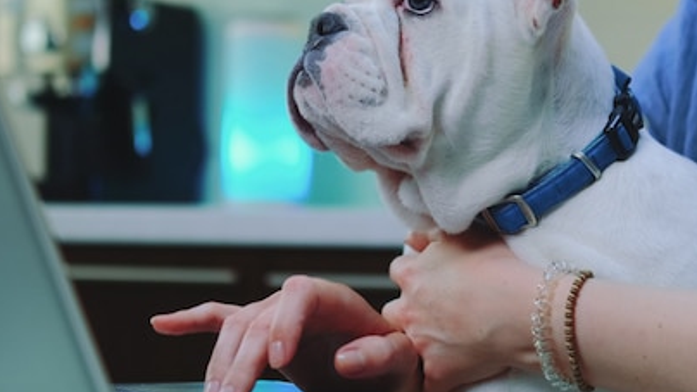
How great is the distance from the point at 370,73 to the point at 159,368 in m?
1.53

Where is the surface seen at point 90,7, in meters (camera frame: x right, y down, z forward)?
(-0.56, -0.41, 2.96)

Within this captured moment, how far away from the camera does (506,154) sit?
3.38ft

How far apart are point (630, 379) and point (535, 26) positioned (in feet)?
0.94

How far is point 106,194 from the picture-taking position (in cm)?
300

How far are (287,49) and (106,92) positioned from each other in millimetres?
419

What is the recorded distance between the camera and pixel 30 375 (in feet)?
1.90

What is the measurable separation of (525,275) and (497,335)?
0.05 meters

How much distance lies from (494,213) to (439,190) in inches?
1.9

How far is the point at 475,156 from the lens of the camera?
3.41 feet

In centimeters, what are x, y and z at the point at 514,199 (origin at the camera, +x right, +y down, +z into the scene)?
(13, 0, 102)

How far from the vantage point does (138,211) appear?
2.50 metres

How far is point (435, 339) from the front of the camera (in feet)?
3.37

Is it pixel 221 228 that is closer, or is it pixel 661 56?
pixel 661 56

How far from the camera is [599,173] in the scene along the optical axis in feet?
3.29

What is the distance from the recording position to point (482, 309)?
97 cm

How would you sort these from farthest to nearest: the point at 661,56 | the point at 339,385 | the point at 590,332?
the point at 661,56 → the point at 339,385 → the point at 590,332

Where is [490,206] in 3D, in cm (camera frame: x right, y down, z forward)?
(11, 1, 103)

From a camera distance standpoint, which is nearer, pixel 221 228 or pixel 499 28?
pixel 499 28

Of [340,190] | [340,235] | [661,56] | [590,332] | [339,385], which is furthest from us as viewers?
[340,190]

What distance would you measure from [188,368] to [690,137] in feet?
4.39

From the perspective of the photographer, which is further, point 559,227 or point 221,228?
point 221,228

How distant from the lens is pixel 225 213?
243 centimetres
